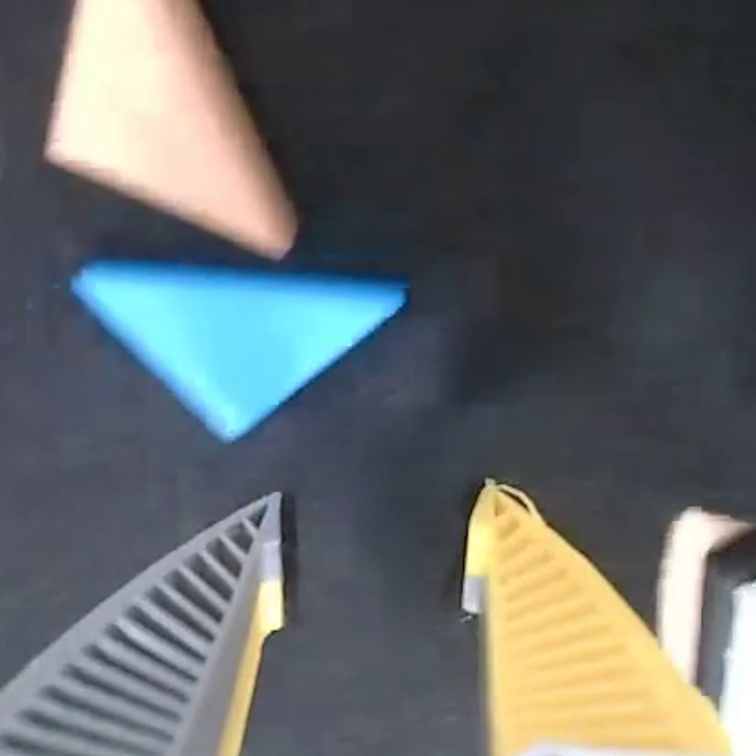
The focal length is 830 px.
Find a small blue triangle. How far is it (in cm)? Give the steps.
Location: (235, 339)
Edge pixels: (229, 440), (240, 272)
Apparent span = sqrt((240 - 229)^2 + (440 - 272)^2) = 168 px
Real span: about 2.7 cm
Distance = focal length * real span / apparent span = 830 * 2.7 / 168 = 13.3 cm
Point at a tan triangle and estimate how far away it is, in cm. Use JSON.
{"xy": [152, 121], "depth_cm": 11.3}
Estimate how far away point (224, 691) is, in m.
0.098
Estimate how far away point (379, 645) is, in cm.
16.9
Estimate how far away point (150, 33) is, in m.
0.107
